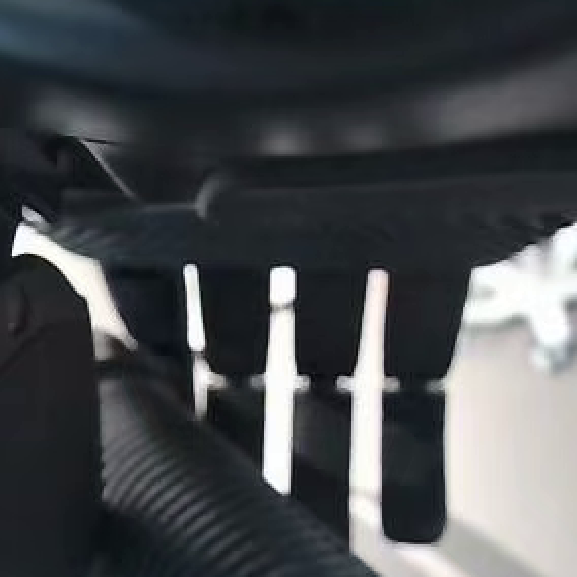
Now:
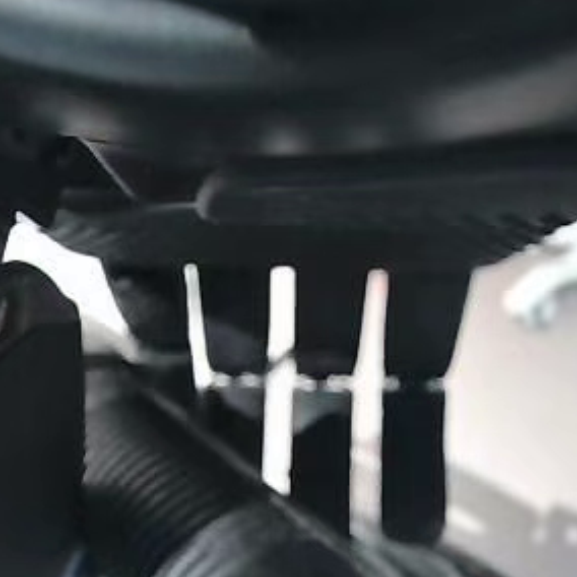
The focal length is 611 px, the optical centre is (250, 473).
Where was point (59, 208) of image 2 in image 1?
on the gripper
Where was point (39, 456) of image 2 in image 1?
on the gripper
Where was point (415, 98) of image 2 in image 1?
on the gripper
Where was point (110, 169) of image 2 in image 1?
on the gripper
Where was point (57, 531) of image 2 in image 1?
on the gripper
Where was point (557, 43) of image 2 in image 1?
on the gripper
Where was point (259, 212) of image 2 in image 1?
on the gripper
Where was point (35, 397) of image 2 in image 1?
on the gripper
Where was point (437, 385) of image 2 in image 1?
on the gripper
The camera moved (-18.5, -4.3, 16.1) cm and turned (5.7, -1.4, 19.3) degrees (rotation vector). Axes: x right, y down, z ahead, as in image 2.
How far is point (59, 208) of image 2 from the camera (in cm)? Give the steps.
Match in image 1: it moves with the camera, so can't triangulate
Depth by eye: about 7.4 cm
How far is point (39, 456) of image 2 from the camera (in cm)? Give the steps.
Match in image 1: it moves with the camera, so can't triangulate
Depth by eye: about 7.4 cm
